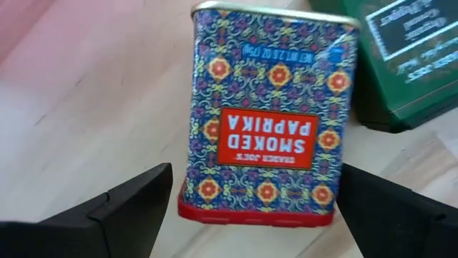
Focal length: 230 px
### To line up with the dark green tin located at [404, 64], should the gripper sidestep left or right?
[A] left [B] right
B

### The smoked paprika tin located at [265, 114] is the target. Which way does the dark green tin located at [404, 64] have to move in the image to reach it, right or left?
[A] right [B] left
B

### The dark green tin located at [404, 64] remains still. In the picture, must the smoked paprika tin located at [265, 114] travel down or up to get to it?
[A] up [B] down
A

